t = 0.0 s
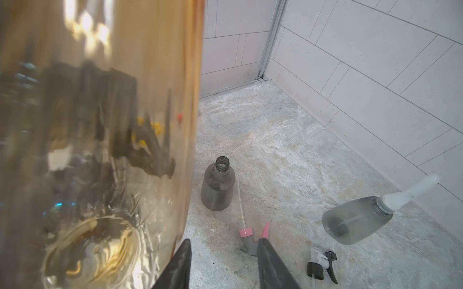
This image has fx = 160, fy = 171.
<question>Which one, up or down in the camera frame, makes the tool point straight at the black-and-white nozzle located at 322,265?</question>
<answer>Down.</answer>
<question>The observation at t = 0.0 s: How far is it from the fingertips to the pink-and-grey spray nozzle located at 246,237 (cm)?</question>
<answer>About 31.3 cm.</answer>
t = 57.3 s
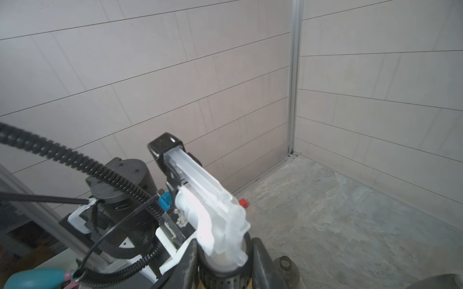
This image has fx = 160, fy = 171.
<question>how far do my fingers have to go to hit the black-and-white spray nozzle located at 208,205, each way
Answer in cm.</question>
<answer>0.9 cm left, 3.0 cm up, 0.1 cm back.</answer>
